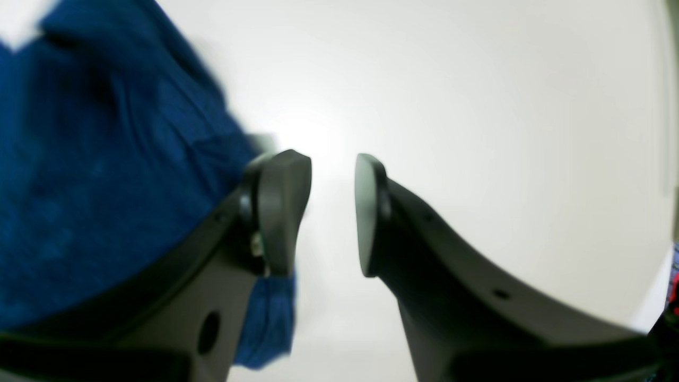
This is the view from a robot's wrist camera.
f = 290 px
**Question:** Depth estimate for point 574,130, please. Report lengths in inches. Round it. Format: JSON
**Answer:** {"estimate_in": 11}

**Question:** Give the depth of point 211,104 relative to the camera. Report lengths in inches. Round it. Format: JSON
**Answer:** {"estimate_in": 6}

**Question:** Work out how far point 576,147 is from the camera's viewpoint. Report lengths in inches. Round it. Format: JSON
**Answer:** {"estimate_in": 11}

**Question:** How much further from the lens than point 416,206 is point 542,149? Report lengths in inches. Round it. Format: JSON
**Answer:** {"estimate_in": 7}

